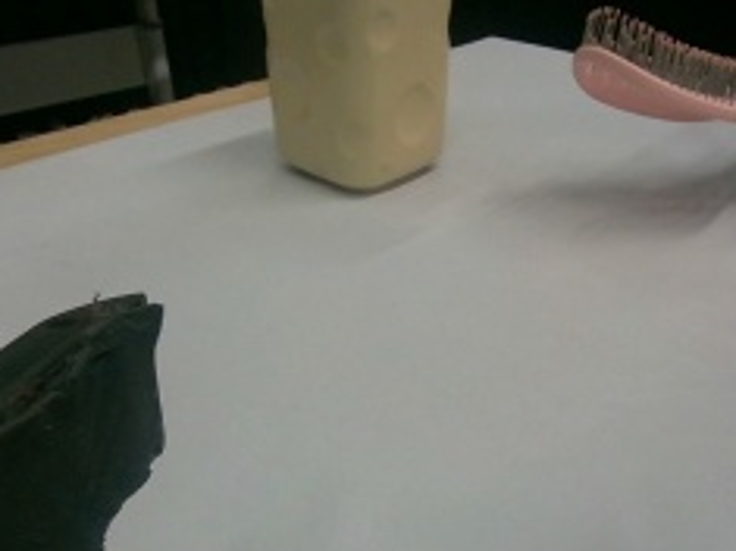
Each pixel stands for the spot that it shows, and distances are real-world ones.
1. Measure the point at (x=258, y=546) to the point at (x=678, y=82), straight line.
281 mm
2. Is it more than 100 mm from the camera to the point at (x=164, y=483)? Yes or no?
yes
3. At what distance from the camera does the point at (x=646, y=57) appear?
326 mm
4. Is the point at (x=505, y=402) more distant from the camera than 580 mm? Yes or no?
no
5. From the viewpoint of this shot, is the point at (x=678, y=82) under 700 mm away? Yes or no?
yes
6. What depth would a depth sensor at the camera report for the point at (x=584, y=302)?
295 mm
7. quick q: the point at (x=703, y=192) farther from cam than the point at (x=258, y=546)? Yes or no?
yes
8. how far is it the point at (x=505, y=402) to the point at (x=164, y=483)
117 mm
